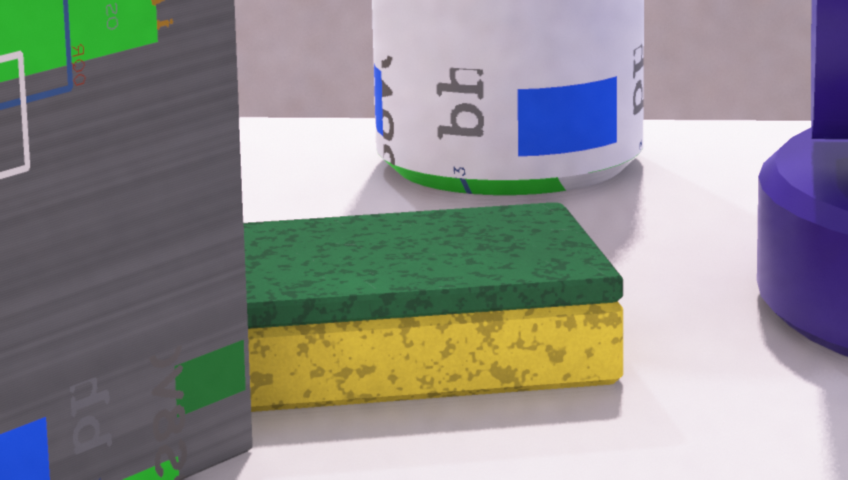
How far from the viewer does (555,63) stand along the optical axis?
763 millimetres

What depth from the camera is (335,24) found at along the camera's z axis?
1227 mm

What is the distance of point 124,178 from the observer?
543 mm

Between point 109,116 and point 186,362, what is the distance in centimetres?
5.9

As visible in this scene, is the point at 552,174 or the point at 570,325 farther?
the point at 552,174

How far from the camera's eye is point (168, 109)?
1.802ft

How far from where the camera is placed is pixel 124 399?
21.77 inches

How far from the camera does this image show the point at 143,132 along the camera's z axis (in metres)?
0.545

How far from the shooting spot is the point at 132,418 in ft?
1.823

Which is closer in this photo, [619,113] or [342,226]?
[342,226]

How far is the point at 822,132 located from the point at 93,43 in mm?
199

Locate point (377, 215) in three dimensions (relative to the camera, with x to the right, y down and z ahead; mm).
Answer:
(-11, -6, 667)

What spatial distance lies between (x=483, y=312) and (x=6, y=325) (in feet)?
0.421

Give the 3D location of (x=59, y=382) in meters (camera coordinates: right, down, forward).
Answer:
(-0.071, 0.028, 0.538)

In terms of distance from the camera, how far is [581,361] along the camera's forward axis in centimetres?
61.8

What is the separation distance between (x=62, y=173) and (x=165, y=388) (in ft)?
0.186

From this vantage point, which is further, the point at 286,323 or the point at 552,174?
the point at 552,174
